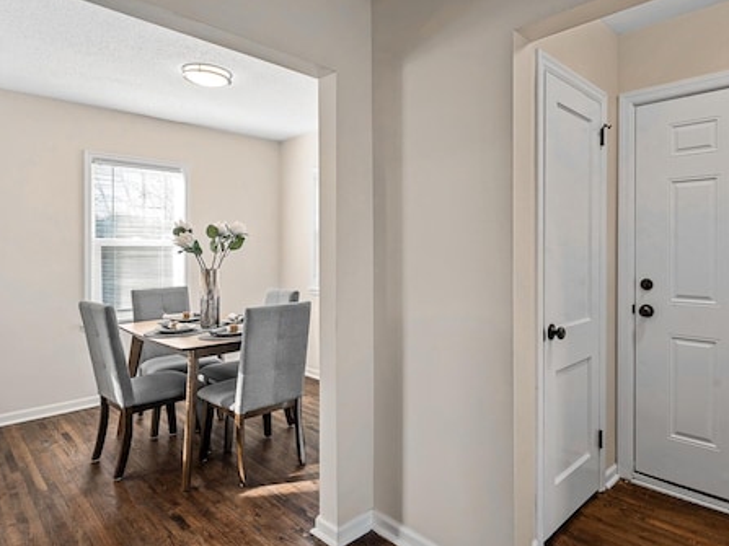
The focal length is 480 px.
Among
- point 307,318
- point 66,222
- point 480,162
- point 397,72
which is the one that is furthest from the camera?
point 66,222

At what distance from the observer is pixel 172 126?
465 cm

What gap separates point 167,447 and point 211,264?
6.57 ft

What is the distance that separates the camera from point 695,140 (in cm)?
223

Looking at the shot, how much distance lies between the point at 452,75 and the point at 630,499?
226 cm

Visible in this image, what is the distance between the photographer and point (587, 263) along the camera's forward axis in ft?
7.50

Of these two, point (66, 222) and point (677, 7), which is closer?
point (677, 7)

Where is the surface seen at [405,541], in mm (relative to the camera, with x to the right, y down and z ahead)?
(185, 1151, 2093)

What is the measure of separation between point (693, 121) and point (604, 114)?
0.43m

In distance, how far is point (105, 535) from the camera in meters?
2.35

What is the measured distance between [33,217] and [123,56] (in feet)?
5.45

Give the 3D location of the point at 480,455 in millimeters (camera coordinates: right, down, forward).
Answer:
(445, 690, 1801)

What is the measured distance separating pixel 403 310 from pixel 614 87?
1.75 m

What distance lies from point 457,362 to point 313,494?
130 cm

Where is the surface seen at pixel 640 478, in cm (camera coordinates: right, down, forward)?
(152, 113, 252)

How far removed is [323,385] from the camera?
7.25 feet

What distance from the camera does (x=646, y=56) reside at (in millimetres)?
2388

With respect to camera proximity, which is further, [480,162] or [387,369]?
[387,369]

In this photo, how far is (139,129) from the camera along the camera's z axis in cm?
447

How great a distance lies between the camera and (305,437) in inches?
137

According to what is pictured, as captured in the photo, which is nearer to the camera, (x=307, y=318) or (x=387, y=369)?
(x=387, y=369)

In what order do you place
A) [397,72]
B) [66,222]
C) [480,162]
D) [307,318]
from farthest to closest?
[66,222] → [307,318] → [397,72] → [480,162]

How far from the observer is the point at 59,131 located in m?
4.10
